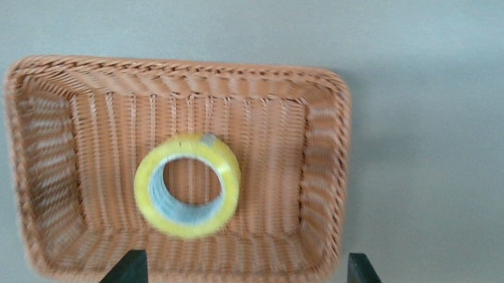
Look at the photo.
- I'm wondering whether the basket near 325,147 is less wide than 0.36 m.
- Yes
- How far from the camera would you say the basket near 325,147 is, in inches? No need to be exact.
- Roughly 15 in
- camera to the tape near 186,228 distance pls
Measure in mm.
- Roughly 375 mm
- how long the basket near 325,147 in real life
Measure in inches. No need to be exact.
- Roughly 13 in
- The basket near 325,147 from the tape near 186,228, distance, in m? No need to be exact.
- Roughly 0.18 m
